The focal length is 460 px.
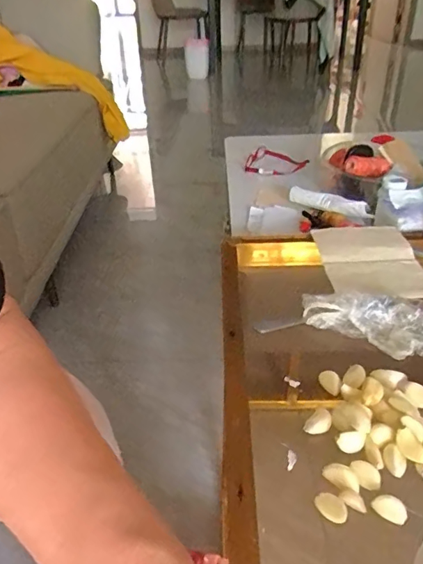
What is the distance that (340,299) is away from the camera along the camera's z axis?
503mm

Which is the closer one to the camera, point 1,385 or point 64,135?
point 1,385

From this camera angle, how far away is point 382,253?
62.8 centimetres

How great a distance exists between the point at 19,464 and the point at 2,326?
91mm

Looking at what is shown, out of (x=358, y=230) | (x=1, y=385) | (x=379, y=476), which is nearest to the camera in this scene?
(x=1, y=385)

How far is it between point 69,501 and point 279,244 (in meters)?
0.512

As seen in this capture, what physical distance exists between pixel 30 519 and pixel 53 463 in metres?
0.027

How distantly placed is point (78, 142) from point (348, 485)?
151.2 centimetres

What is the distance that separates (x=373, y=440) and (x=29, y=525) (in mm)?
269

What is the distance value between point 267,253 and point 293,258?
0.127ft

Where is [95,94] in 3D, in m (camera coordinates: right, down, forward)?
(-0.387, -0.631, 1.530)

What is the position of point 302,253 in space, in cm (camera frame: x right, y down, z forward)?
(13.3, -4.2, 67.6)

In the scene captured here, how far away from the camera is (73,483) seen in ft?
0.751

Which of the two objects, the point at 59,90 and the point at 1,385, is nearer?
the point at 1,385

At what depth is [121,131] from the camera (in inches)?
63.96

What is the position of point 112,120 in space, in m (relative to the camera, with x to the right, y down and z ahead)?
(-0.344, -0.564, 1.592)

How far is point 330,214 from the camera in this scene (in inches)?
31.93

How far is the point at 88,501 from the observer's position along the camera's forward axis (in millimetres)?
220

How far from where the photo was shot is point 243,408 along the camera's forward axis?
16.96 inches

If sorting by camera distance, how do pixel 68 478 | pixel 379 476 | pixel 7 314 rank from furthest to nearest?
1. pixel 379 476
2. pixel 7 314
3. pixel 68 478

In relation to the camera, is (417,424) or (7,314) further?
(417,424)

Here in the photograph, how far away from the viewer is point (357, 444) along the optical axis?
1.241 feet

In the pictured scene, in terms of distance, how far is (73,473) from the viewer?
0.759 ft
